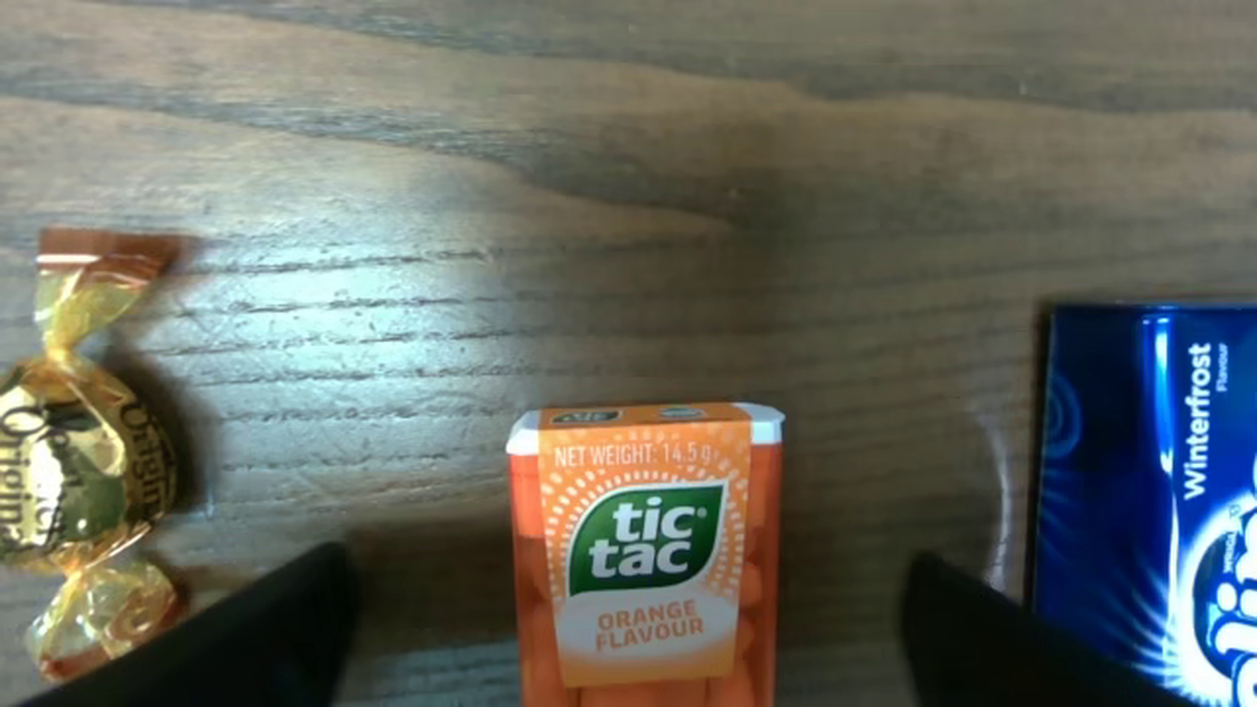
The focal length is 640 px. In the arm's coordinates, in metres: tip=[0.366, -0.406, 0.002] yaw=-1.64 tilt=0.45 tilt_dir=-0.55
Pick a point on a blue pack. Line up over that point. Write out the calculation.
Blue pack: at (1159, 489)
Where the gripper would land: (616, 590)
Offset right in the image ≈ 0.074 m
Offset up in the image ≈ 0.018 m
Image right, in the arm's axes = (cos(yaw), sin(yaw)) = (cos(-1.64), sin(-1.64)) = (-0.069, -0.998)
Image up, in the arm's axes = (-sin(yaw), cos(yaw)) = (0.998, -0.069)
Move = offset right * image right + offset up * image up = 0.074 * (-0.069, -0.998) + 0.018 * (0.998, -0.069) = (0.013, -0.075) m
New position = tip + move = (0.366, -0.406) + (0.013, -0.075) = (0.379, -0.481) m
Distance to move = sqrt(0.013^2 + (-0.075)^2) = 0.076 m
Lined up to begin with (within 0.02 m)? 0.076 >= 0.02, so no
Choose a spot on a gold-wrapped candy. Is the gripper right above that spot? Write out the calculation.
Gold-wrapped candy: at (81, 472)
Where the gripper would land: (616, 590)
Offset right in the image ≈ -0.071 m
Offset up in the image ≈ 0.021 m
Image right, in the arm's axes = (cos(yaw), sin(yaw)) = (cos(-1.64), sin(-1.64)) = (-0.069, -0.998)
Image up, in the arm's axes = (-sin(yaw), cos(yaw)) = (0.998, -0.069)
Move = offset right * image right + offset up * image up = -0.071 * (-0.069, -0.998) + 0.021 * (0.998, -0.069) = (0.026, 0.069) m
New position = tip + move = (0.366, -0.406) + (0.026, 0.069) = (0.392, -0.337) m
Distance to move = sqrt(0.026^2 + 0.069^2) = 0.074 m
Lined up (within 0.02 m)? 0.074 >= 0.02, so no
